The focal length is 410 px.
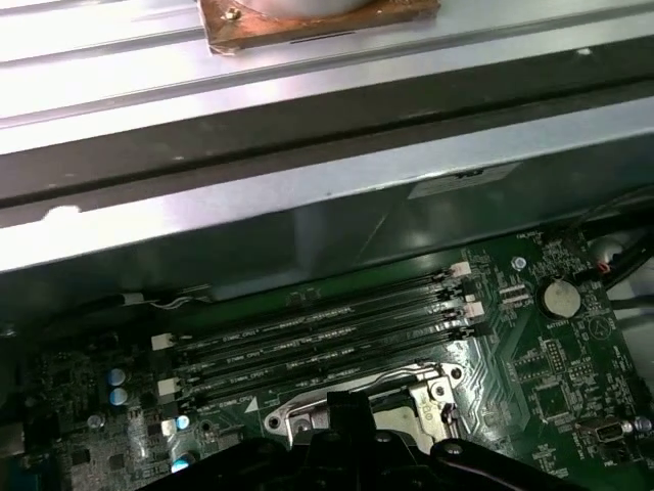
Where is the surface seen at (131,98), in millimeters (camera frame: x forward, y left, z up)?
(254, 122, 95)

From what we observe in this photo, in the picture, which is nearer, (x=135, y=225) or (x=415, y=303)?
(x=135, y=225)

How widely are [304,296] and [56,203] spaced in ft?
0.502

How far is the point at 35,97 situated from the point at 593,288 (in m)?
0.349

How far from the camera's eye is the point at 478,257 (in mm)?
221

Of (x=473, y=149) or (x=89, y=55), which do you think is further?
(x=89, y=55)

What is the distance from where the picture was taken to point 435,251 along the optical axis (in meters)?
0.216

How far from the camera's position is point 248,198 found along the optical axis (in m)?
0.065

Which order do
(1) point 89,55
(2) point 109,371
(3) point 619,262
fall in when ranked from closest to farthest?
(2) point 109,371 → (3) point 619,262 → (1) point 89,55

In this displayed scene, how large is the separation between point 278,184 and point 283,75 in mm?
225

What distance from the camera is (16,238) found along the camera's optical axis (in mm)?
61

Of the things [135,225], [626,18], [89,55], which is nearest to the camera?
[135,225]

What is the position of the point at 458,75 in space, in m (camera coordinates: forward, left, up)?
(0.070, -0.023, 0.030)

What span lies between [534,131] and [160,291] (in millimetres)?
150

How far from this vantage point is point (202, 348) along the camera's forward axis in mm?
198

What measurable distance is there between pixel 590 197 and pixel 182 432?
221 mm

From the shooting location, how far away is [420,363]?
8.02 inches

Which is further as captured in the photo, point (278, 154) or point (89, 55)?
point (89, 55)

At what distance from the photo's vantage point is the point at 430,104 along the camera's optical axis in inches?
2.71

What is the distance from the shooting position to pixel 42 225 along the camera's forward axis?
2.43 inches

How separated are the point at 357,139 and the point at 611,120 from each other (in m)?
0.047

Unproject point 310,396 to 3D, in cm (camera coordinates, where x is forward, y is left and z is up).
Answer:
(19.8, 0.7, -7.1)

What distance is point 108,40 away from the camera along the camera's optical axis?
0.854 feet
